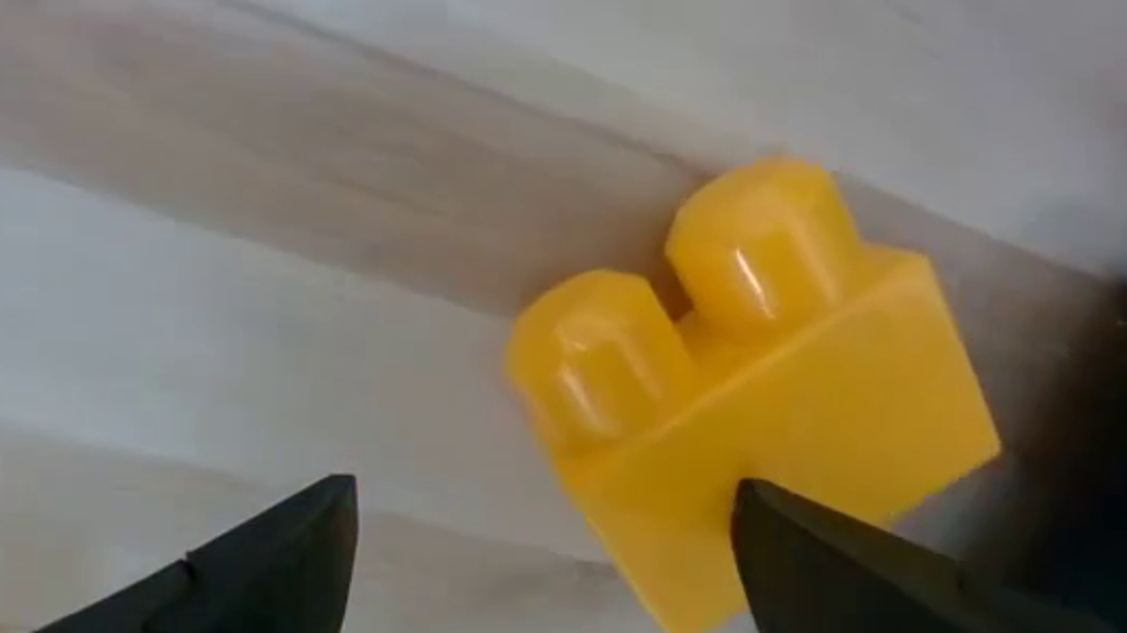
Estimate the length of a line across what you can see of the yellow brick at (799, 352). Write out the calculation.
Actual size ≈ 6.4 cm
Opposite edges: (569, 497), (932, 269)
Size in the image = √((932 - 569)² + (497 - 269)²) = 429 px
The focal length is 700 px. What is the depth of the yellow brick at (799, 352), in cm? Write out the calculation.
Distance = focal length · actual size / size in the image = 700 · 6.4 / 429 = 10.4 cm
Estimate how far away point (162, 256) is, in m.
0.114
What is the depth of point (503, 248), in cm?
12.1
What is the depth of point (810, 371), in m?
0.105
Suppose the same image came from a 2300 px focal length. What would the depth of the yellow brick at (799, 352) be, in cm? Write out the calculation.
Distance = focal length · actual size / size in the image = 2300 · 6.4 / 429 = 34.3 cm
